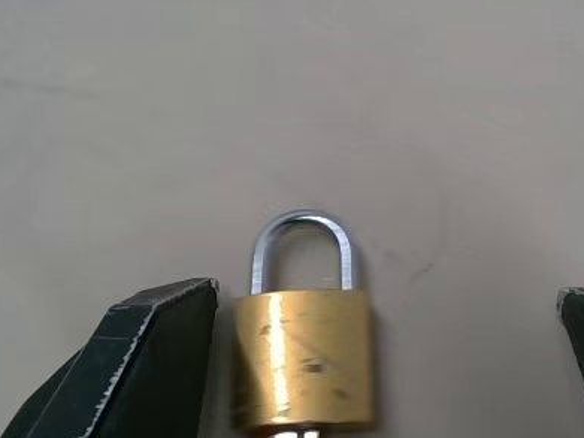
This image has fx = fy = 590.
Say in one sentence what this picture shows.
A brass padlock with a silver shackle lies on a plain light grey surface, with dark gripper fingers at the edges.
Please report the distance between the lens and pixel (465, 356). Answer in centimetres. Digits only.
9.8
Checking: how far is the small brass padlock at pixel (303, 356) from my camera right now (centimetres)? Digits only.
9.1
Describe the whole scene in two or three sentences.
A gold-coloured padlock with a silver shackle rests near the bottom centre of a plain, pale grey surface. A dark gripper finger with worn, light edges reaches in at the lower left, and part of another shows at the right edge. The rest of the surface is empty apart from some faint marks.
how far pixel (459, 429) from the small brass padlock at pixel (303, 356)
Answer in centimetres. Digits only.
2.9
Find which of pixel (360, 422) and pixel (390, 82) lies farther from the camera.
pixel (390, 82)
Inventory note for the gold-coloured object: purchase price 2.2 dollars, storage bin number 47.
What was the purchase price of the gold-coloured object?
2.2 dollars
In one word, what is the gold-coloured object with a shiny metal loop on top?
Padlock
